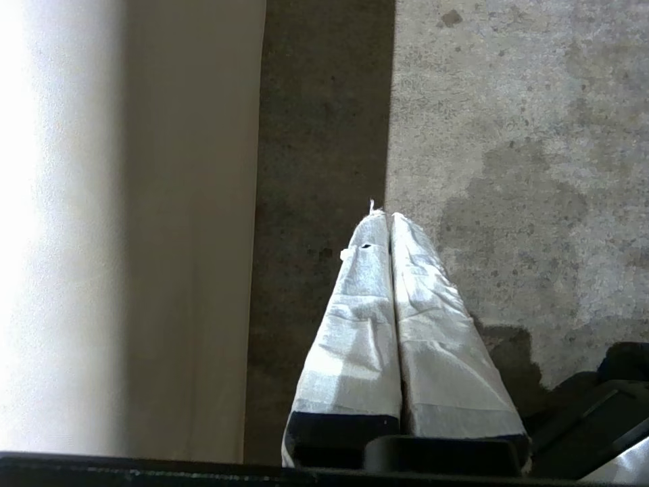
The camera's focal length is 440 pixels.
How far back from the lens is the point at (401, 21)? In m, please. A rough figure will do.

The depth is 0.55 metres.

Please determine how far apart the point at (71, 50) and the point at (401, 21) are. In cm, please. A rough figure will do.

Estimated: 49 centimetres.

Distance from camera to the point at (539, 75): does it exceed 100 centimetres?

no

